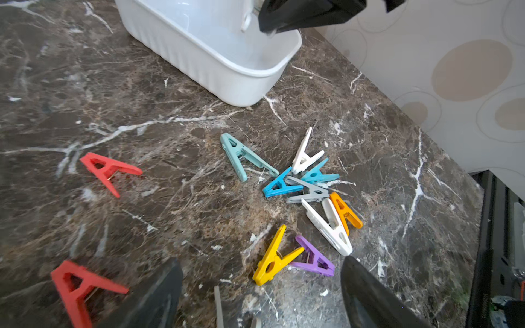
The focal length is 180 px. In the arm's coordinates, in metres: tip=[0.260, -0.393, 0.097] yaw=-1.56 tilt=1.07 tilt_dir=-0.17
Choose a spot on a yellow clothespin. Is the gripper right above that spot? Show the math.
Yellow clothespin: at (272, 263)
Going straight down, the gripper lands at: (230, 277)
Gap right in the image ≈ 0.036 m
Gap up in the image ≈ 0.011 m
Image right, in the arm's axes = (cos(yaw), sin(yaw)) = (cos(-1.56), sin(-1.56)) = (0.011, -1.000)
Image up, in the arm's axes = (-sin(yaw), cos(yaw)) = (1.000, 0.011)
Move = gap right × image right + gap up × image up = 0.036 × (0.011, -1.000) + 0.011 × (1.000, 0.011) = (0.011, -0.036) m
Target = tip + move = (0.260, -0.393) + (0.011, -0.036) = (0.271, -0.429) m
Distance to move = √(0.011² + (-0.036)²) = 0.038 m
Lined up (within 0.02 m)? 0.038 ≥ 0.02, so no
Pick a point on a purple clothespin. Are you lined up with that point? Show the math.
Purple clothespin: at (318, 264)
Going straight down, the gripper lands at: (230, 277)
Gap right in the image ≈ 0.092 m
Gap up in the image ≈ 0.011 m
Image right, in the arm's axes = (cos(yaw), sin(yaw)) = (cos(-1.56), sin(-1.56)) = (0.011, -1.000)
Image up, in the arm's axes = (-sin(yaw), cos(yaw)) = (1.000, 0.011)
Move = gap right × image right + gap up × image up = 0.092 × (0.011, -1.000) + 0.011 × (1.000, 0.011) = (0.012, -0.092) m
Target = tip + move = (0.260, -0.393) + (0.012, -0.092) = (0.272, -0.485) m
Distance to move = √(0.012² + (-0.092)²) = 0.093 m
Lined up (within 0.02 m)? 0.093 ≥ 0.02, so no
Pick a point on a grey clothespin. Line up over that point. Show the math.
Grey clothespin: at (318, 193)
Going straight down, the gripper lands at: (230, 277)
Gap right in the image ≈ 0.099 m
Gap up in the image ≈ 0.084 m
Image right, in the arm's axes = (cos(yaw), sin(yaw)) = (cos(-1.56), sin(-1.56)) = (0.011, -1.000)
Image up, in the arm's axes = (-sin(yaw), cos(yaw)) = (1.000, 0.011)
Move = gap right × image right + gap up × image up = 0.099 × (0.011, -1.000) + 0.084 × (1.000, 0.011) = (0.085, -0.098) m
Target = tip + move = (0.260, -0.393) + (0.085, -0.098) = (0.345, -0.491) m
Distance to move = √(0.085² + (-0.098)²) = 0.130 m
Lined up already (within 0.02 m)? 0.130 ≥ 0.02, so no
